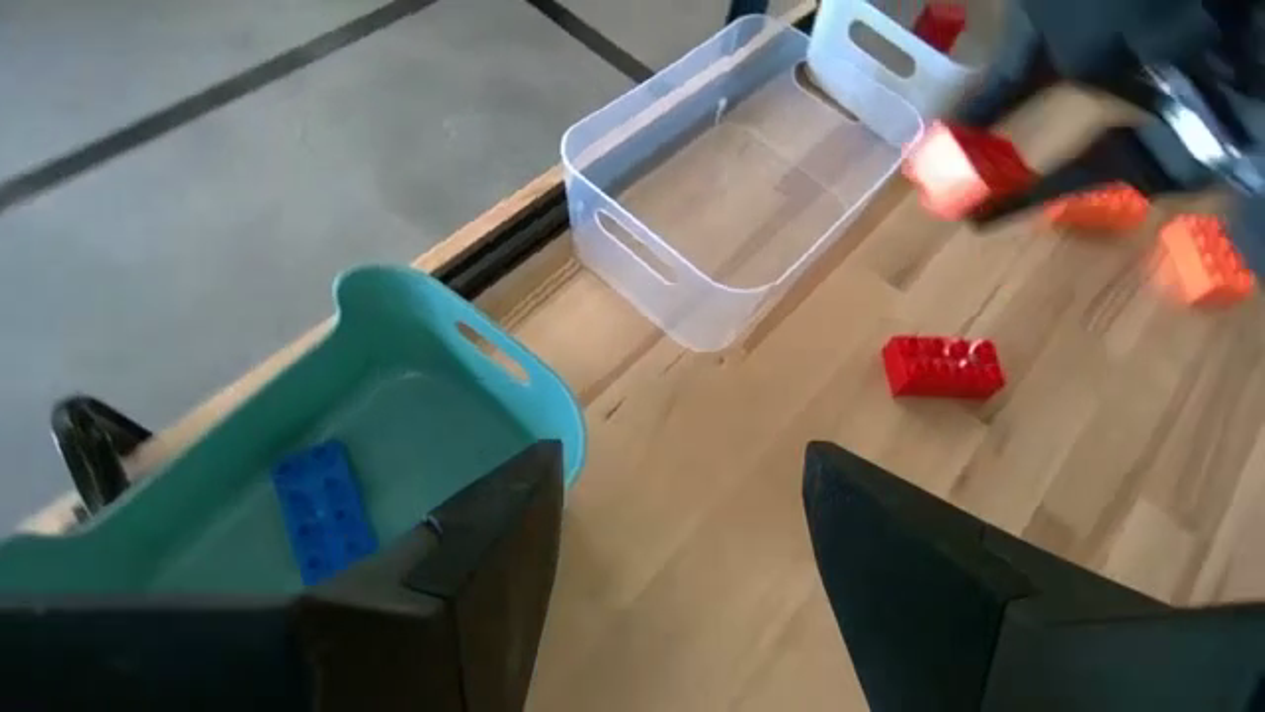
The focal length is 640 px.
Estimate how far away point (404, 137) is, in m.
1.497
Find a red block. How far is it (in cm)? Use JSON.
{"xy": [937, 366], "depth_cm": 37.6}
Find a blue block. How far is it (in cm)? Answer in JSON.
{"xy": [313, 477], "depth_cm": 30.1}
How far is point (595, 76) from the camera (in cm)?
166.7
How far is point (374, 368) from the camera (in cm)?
33.9
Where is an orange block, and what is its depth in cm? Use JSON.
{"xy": [1206, 267], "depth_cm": 44.3}
